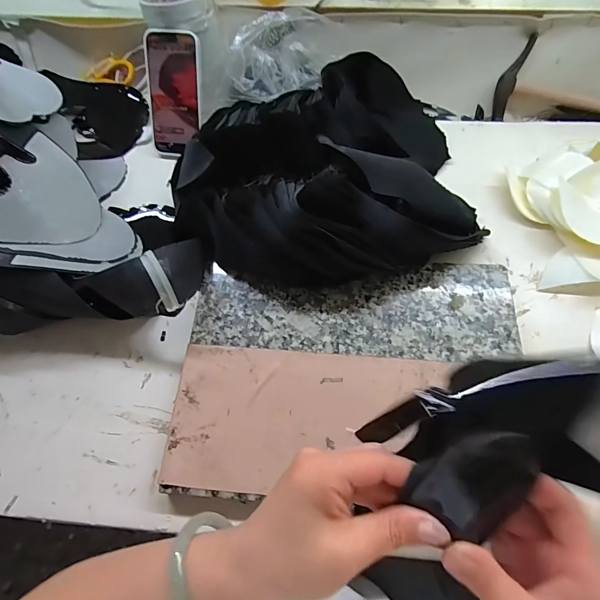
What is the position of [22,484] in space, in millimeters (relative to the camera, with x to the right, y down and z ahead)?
(-300, 199, 398)

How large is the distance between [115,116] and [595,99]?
2.598 ft

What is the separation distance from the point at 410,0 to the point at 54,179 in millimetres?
593

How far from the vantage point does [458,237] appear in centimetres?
43.4

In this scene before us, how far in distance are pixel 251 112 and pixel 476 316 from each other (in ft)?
1.22

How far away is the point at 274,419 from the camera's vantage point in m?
0.39

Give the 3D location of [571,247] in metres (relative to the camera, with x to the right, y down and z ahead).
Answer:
(0.349, -0.068, 0.473)

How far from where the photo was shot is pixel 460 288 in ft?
1.46

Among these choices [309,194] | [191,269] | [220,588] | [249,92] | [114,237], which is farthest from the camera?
[249,92]

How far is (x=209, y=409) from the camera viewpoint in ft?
1.30

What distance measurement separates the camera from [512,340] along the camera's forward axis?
0.41 metres

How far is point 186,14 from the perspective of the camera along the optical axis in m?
0.51

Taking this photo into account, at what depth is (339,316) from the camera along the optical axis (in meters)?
0.44

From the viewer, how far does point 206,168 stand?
0.44 metres

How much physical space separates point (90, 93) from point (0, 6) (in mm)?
431

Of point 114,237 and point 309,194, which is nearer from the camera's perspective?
point 309,194

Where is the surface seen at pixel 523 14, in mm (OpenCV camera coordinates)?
(346, -442, 570)

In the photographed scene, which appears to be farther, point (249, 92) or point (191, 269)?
point (249, 92)

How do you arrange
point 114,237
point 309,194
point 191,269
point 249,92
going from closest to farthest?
point 309,194
point 191,269
point 114,237
point 249,92

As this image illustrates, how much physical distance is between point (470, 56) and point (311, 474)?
0.69 m

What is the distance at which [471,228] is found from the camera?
465 millimetres

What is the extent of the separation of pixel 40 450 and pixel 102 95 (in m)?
0.56
